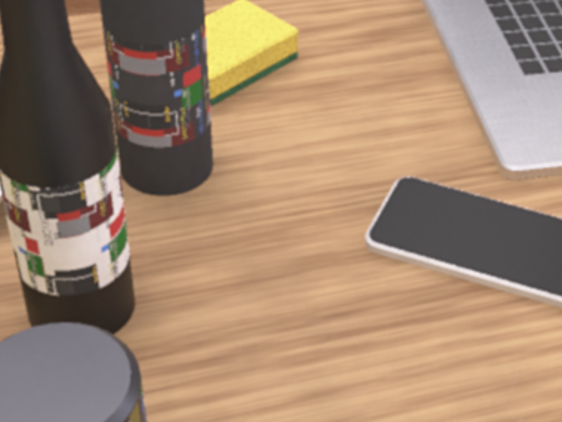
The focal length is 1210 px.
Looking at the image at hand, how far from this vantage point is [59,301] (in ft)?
2.174

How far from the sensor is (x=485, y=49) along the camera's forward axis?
88.2cm

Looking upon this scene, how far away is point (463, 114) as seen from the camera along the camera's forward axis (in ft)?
2.764

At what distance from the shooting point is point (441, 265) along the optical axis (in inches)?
28.35

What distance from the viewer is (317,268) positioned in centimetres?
72.9

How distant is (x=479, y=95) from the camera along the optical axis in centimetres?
83.9

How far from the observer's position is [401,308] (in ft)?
2.308
